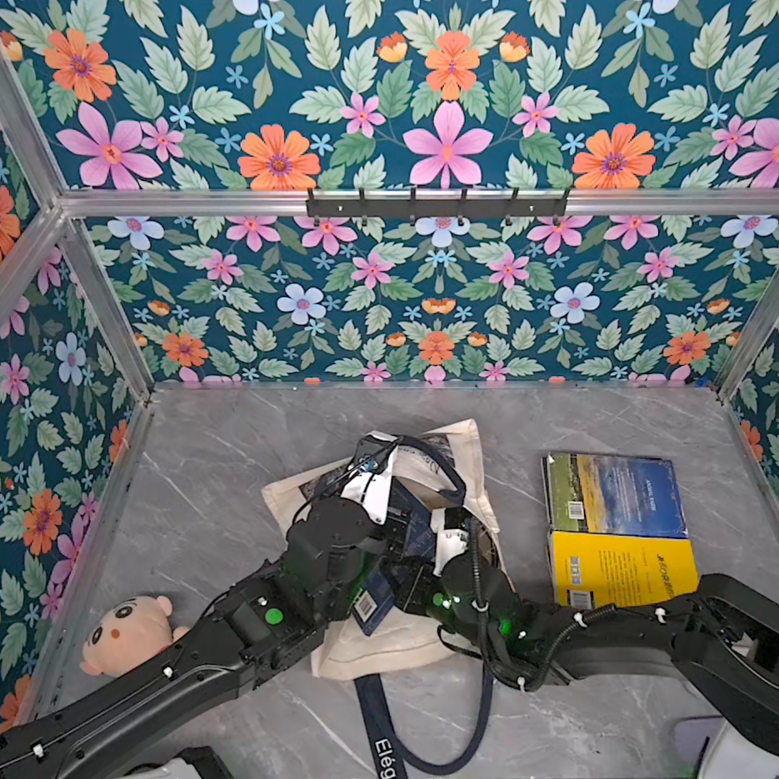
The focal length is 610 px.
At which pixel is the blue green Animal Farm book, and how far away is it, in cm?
(585, 491), 99.4 cm
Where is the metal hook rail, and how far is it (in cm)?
(514, 208), 94.1 cm
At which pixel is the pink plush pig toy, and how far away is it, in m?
(117, 641), 0.813 m
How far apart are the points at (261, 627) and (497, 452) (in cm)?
68.1
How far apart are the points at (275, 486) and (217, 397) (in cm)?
39.8
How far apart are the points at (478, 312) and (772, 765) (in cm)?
81.7
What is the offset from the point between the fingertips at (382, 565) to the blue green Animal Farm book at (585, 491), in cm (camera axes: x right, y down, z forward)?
32.5, -9.2, 14.3
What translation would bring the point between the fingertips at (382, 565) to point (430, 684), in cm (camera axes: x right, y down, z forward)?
6.7, 17.1, 1.2
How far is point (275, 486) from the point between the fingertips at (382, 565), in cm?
20.0
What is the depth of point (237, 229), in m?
0.999
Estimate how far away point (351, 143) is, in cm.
89.1
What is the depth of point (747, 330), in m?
1.150
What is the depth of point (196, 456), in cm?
111.7
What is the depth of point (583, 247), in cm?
103.0
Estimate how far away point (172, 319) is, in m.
1.140
